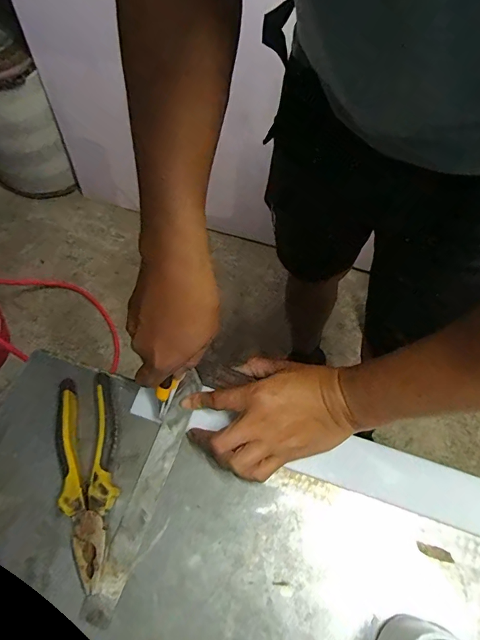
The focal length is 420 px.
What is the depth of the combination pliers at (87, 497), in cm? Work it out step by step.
Opposite edges: (94, 379), (98, 580)
Real size across the view ≈ 19.2 cm
Size in pixels = √((98 - 94)² + (580 - 379)²) = 201 px
Distance from the camera = focal length · real size / size in pixels = 420 · 19.2 / 201 = 40.1 cm
